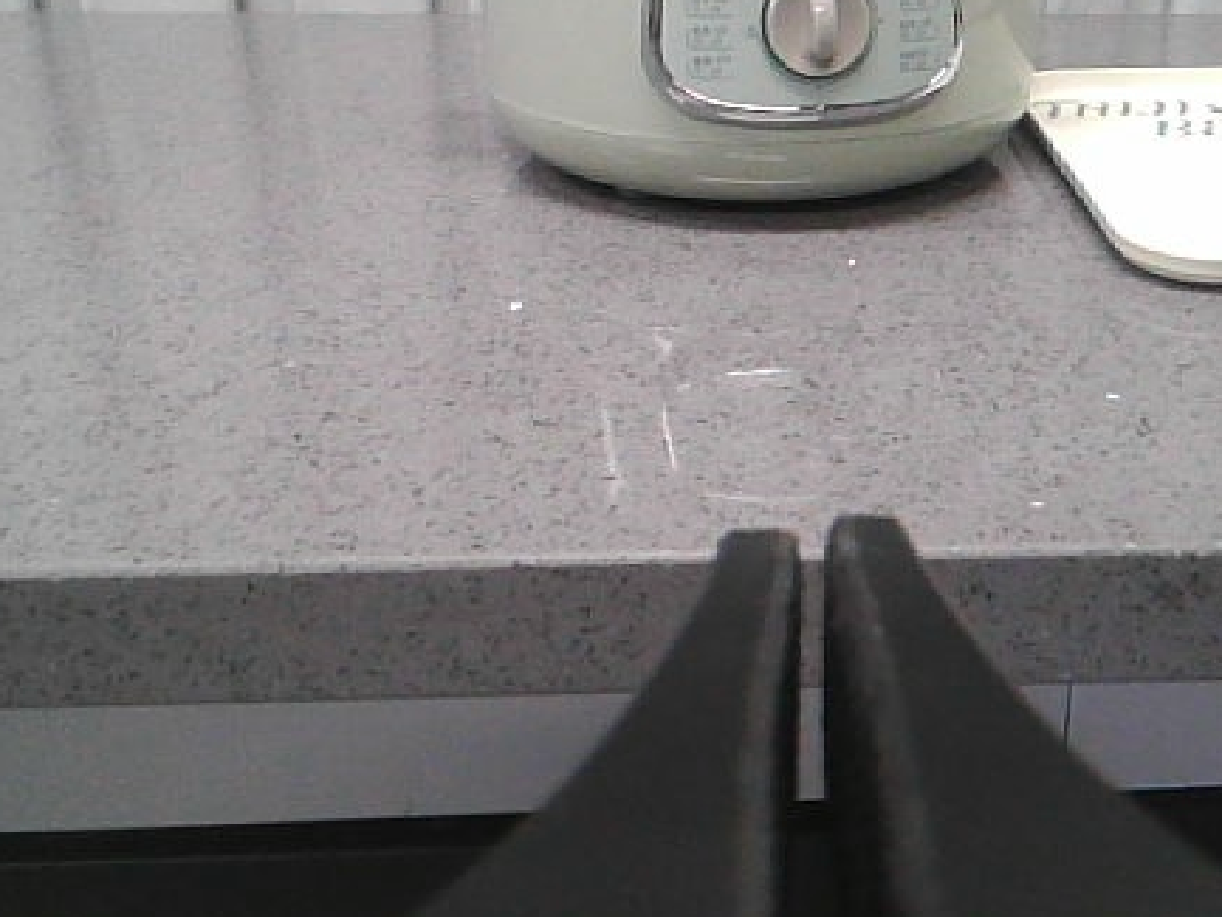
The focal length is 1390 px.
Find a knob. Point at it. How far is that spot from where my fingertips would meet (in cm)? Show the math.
Where the fingertips would meet: pixel (802, 612), depth ≈ 12.0 cm
Knob: pixel (817, 12), depth ≈ 49.9 cm
Ahead = object depth - fingertip depth = 49.9 - 12.0 = 37.9 cm
Right of the fingertips ≈ 0.6 cm
Down from the fingertips ≈ -12.0 cm
Distance = √(ahead² + right² + down²) = √(37.9² + 0.6² + (-12.0)²) = 39.8 cm
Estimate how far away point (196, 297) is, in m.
0.487
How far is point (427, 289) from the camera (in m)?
0.495
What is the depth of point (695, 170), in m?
0.536
